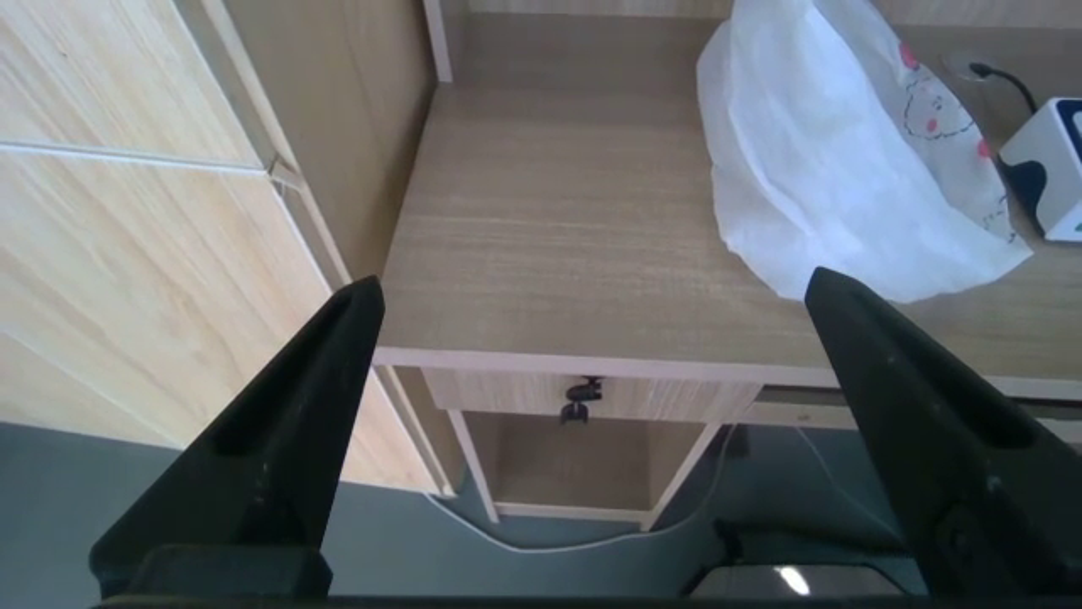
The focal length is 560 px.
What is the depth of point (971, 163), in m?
0.45
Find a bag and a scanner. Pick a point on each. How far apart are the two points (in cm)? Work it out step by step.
Bag: pixel (846, 153), depth ≈ 37.8 cm
Scanner: pixel (1047, 161), depth ≈ 45.6 cm
Offset in the image plane ≈ 21.1 cm
Depth offset = 45.6 − 37.8 = 7.8 cm
Total distance = √(offset in the image plane² + depth offset²) = √(21.1² + 7.8²) = 22.5 cm
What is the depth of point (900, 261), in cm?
38.3
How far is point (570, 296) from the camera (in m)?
0.43
